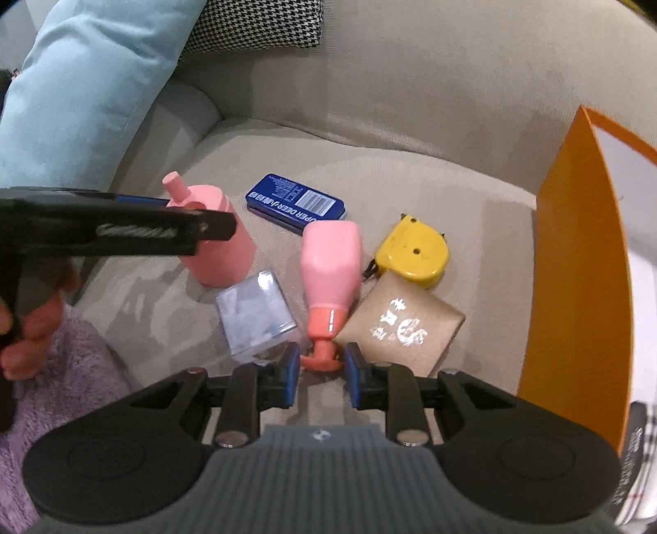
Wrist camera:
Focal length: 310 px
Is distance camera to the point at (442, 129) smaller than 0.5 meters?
yes
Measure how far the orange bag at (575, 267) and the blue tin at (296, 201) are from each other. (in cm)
about 22.2 centimeters
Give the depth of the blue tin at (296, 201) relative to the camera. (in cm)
about 26.0 centimeters
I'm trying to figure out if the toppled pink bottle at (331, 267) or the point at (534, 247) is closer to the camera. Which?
the toppled pink bottle at (331, 267)
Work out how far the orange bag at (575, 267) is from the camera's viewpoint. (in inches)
about 5.6 inches
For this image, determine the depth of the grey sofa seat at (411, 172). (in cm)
about 29.1 centimeters
